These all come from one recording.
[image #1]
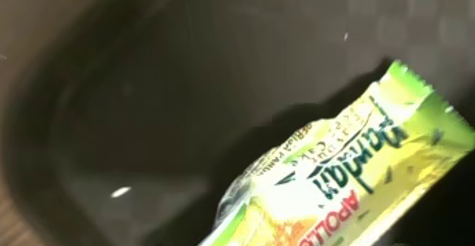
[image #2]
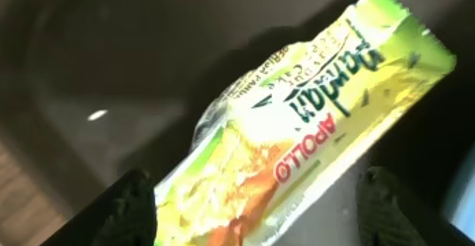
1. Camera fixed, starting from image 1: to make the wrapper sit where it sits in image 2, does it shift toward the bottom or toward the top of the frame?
Toward the top
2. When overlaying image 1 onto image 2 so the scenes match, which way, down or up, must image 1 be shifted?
Up
